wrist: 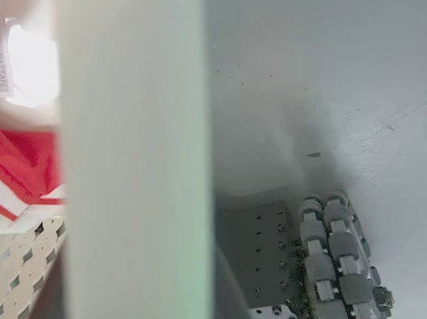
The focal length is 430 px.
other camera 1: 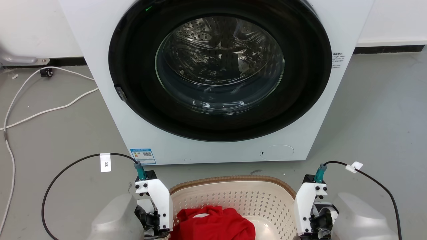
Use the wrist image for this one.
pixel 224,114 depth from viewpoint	45 centimeters
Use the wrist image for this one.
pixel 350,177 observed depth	47 centimeters
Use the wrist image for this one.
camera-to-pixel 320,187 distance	47 centimeters
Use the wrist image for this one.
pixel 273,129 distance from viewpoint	45 centimeters
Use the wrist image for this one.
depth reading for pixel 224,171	47 centimeters
